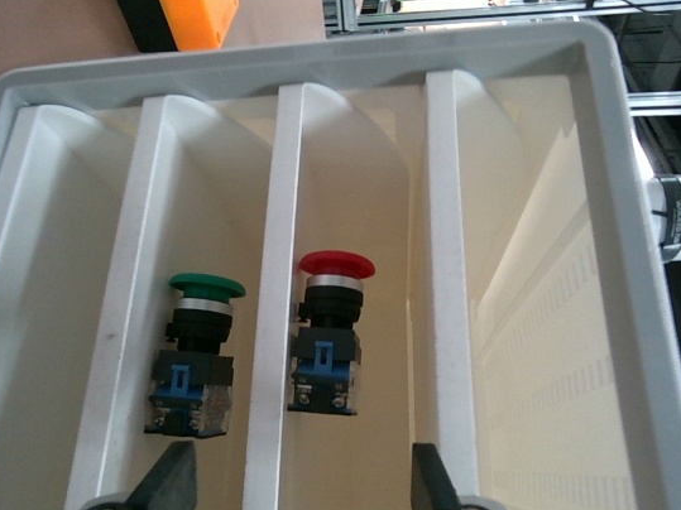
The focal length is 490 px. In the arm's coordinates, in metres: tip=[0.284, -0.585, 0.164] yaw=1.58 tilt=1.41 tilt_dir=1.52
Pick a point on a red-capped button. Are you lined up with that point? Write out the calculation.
Red-capped button: at (320, 263)
Going straight down, the gripper lands at: (302, 479)
Gap right in the picture ~ 0.086 m
Gap up in the picture ~ 0.065 m
Picture right, in the arm's axes = (cos(yaw), sin(yaw)) = (cos(1.58), sin(1.58)) = (-0.009, 1.000)
Picture up, in the arm's axes = (-sin(yaw), cos(yaw)) = (-1.000, -0.009)
Move = gap right * picture right + gap up * picture up = 0.086 * (-0.009, 1.000) + 0.065 * (-1.000, -0.009) = (-0.066, 0.085) m
Goal = tip + move = (0.284, -0.585) + (-0.066, 0.085) = (0.218, -0.500) m
Length of the move = sqrt((-0.066)**2 + 0.085**2) = 0.108 m
Lined up (within 0.02 m)? 0.108 >= 0.02, so no
